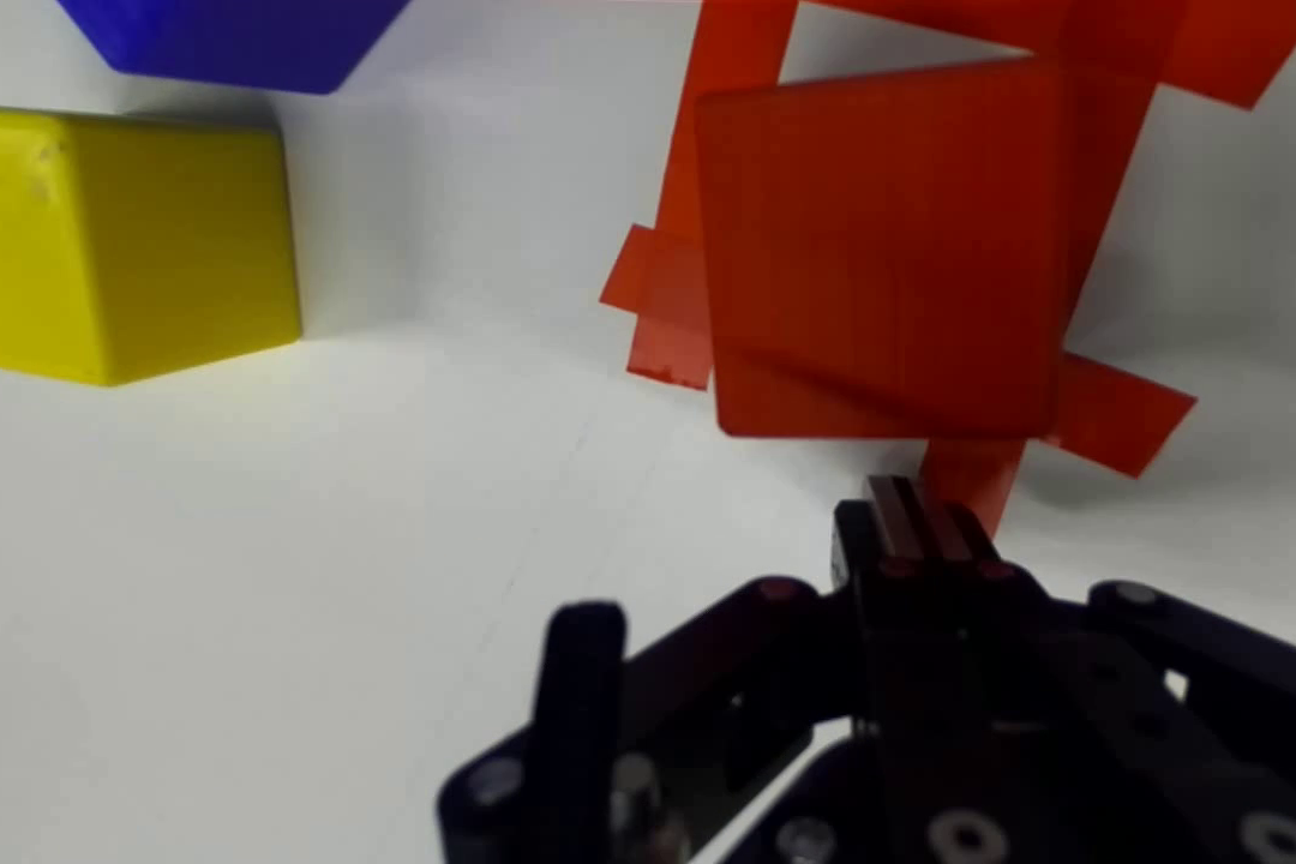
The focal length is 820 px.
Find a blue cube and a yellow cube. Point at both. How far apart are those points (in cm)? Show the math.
Blue cube: at (241, 36), depth ~ 14.6 cm
Yellow cube: at (163, 240), depth ~ 16.2 cm
Difference across the image ~ 4.1 cm
Depth difference = 16.2 - 14.6 = 1.6 cm
Straight-line distance = sqrt(difference across the image**2 + depth difference**2) = sqrt(4.1**2 + 1.6**2) = 4.4 cm
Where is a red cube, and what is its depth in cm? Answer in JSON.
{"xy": [885, 251], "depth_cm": 11.0}
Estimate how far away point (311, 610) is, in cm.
22.7
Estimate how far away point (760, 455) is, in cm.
17.8
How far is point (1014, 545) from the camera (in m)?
0.169
